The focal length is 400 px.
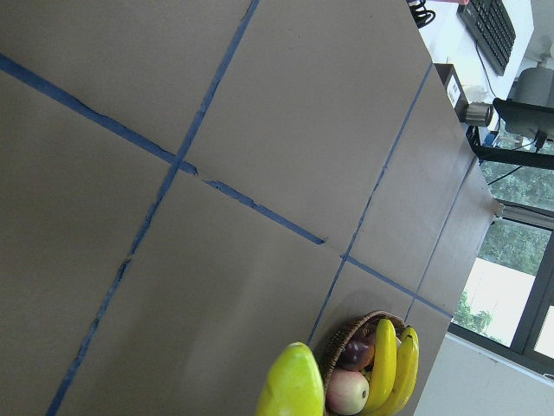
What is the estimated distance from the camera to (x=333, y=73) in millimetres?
552

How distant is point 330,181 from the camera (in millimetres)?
614

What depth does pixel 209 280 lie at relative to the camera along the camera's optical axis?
48.4 cm

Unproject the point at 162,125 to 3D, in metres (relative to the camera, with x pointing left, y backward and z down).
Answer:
(0.110, -0.387, -0.082)

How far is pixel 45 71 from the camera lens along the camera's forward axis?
11.98 inches

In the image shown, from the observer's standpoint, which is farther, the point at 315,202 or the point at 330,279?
the point at 330,279

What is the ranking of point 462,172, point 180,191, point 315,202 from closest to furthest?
point 180,191, point 315,202, point 462,172

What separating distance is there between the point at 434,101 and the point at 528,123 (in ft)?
1.298

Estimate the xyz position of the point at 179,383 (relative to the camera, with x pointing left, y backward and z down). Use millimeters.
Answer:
(119, -492, 211)

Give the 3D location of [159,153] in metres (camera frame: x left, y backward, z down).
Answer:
(0.115, -0.392, -0.055)

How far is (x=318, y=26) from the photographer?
1.661 ft

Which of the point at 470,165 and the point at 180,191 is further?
the point at 470,165

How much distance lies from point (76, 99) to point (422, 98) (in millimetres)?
630

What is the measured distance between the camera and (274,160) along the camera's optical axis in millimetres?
513

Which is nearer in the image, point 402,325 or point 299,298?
point 299,298

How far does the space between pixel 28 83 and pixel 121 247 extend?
162 mm

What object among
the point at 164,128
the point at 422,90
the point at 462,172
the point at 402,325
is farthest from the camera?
the point at 462,172

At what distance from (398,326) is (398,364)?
0.109 m

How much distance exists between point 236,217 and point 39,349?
9.42 inches

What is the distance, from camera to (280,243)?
1.846 ft

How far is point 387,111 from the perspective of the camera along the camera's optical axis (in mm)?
680

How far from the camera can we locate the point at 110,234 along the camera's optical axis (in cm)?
37.6

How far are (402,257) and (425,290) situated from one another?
0.219 metres
